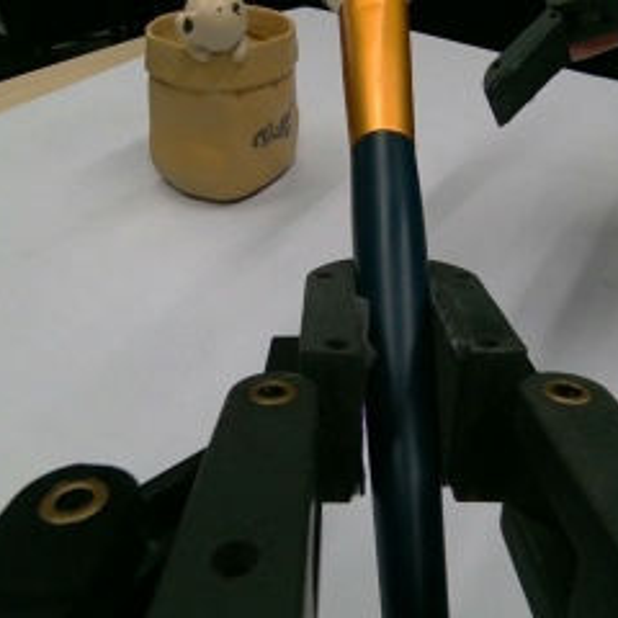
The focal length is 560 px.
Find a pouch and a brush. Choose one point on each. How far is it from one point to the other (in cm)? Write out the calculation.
Pouch: pixel (222, 114), depth ≈ 26.7 cm
Brush: pixel (390, 297), depth ≈ 9.2 cm
Gap in the image plane ≈ 11.4 cm
Depth gap = 26.7 − 9.2 = 17.5 cm
Straight-line distance = √(gap in the image plane² + depth gap²) = √(11.4² + 17.5²) = 20.9 cm
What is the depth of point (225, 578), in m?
0.05
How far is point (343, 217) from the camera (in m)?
0.30
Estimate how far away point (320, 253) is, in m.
0.27
